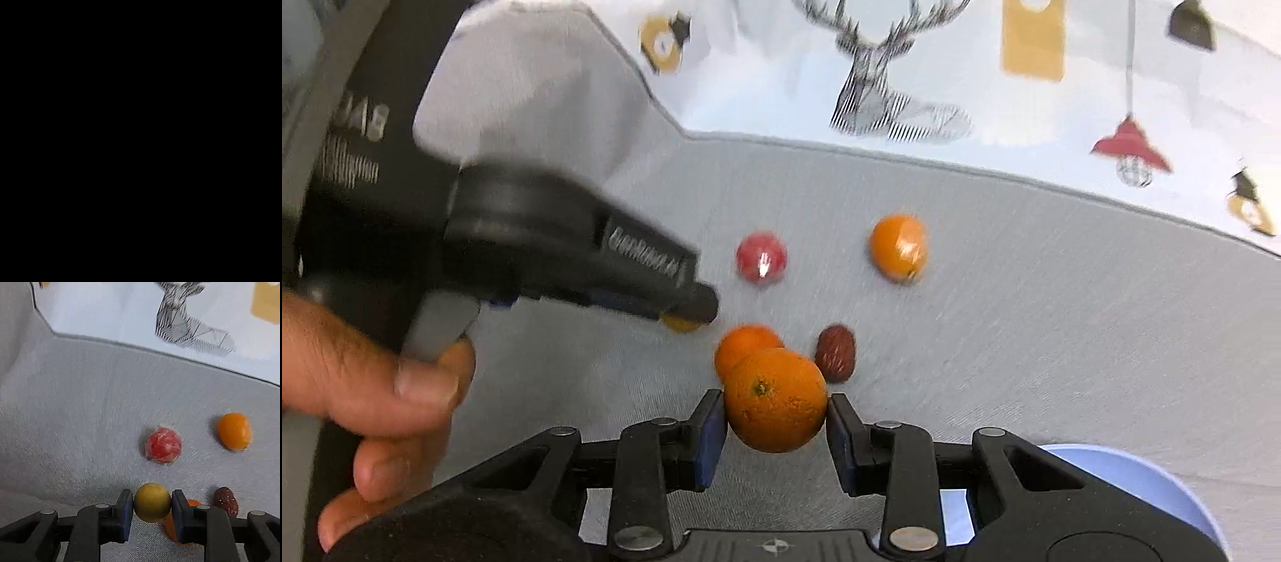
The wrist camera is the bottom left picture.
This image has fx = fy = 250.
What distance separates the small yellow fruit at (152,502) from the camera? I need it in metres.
0.137m.
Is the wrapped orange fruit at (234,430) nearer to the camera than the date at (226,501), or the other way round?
Closer: the date
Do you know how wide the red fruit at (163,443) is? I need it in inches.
The red fruit at (163,443): about 1.3in.
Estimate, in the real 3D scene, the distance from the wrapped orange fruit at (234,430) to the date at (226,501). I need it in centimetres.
Roughly 7.4cm in a straight line.
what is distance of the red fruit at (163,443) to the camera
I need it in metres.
0.217m or so.
